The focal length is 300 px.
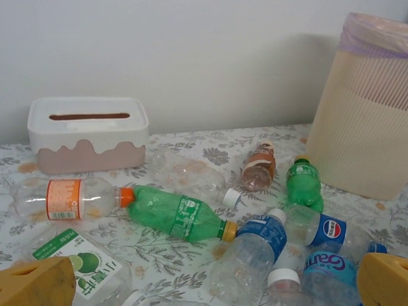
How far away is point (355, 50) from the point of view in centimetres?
48.3

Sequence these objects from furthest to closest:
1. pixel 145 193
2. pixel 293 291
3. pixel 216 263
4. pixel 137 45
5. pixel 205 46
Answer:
pixel 205 46, pixel 137 45, pixel 145 193, pixel 216 263, pixel 293 291

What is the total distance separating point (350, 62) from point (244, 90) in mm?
294

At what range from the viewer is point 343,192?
1.973 feet

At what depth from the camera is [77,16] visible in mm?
525

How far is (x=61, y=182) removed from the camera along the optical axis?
0.42 meters

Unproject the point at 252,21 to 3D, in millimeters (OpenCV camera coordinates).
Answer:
(107, -289, 655)

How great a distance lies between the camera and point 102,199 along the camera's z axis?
432 mm

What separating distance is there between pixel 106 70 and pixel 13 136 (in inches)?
9.21

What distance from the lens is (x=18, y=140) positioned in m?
0.61

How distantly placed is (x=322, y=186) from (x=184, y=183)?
289mm

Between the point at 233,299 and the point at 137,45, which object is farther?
the point at 137,45

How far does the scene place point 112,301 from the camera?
32.6 centimetres

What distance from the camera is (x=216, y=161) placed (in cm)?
61.9

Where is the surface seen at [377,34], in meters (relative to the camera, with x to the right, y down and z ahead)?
(0.264, -0.181, 0.444)

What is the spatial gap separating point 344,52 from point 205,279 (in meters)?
0.44

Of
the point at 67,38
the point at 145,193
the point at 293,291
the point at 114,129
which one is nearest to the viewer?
the point at 293,291

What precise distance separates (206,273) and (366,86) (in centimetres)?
39.3

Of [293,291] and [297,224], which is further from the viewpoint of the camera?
[297,224]

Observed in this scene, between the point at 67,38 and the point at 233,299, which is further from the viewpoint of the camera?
the point at 67,38

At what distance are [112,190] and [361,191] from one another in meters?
0.48

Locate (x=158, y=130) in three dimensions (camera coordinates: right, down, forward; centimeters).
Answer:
(-11.0, -5.5, 72.4)

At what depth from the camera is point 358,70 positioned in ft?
1.59
